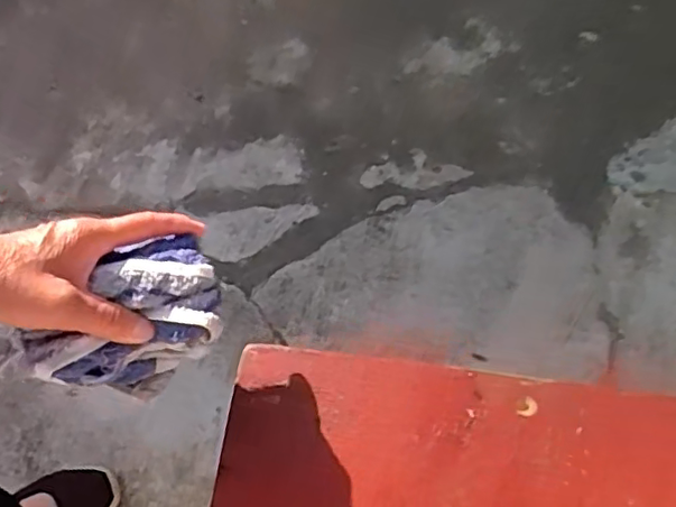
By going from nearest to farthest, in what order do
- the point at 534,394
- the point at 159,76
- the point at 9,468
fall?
the point at 534,394
the point at 9,468
the point at 159,76

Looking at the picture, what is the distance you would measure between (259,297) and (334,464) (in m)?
0.613

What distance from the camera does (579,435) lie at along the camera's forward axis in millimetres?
429

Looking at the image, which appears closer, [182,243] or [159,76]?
[182,243]

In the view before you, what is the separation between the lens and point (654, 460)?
42.0cm

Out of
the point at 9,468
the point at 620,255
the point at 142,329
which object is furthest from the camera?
the point at 620,255

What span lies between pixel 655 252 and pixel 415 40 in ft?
1.893

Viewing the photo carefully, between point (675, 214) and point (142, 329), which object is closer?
point (142, 329)

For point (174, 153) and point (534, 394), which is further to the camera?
point (174, 153)

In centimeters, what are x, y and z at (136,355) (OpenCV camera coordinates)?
(-12.2, 6.1, 39.3)

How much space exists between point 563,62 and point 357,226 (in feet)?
1.766

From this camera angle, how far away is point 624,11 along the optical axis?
1356 mm

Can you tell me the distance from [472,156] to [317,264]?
327mm

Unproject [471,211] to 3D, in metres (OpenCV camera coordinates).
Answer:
(0.218, -0.069, 1.090)

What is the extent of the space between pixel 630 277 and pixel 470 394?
0.704 m

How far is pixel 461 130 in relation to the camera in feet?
3.787

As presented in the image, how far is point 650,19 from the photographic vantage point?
136.8 cm

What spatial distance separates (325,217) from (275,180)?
0.361 feet

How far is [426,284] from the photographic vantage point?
1030 millimetres

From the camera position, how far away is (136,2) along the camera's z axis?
4.069 ft

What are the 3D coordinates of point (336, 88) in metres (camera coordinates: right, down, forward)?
(-0.002, -0.299, 1.192)

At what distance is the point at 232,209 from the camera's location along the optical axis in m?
1.093

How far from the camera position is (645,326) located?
3.297 ft
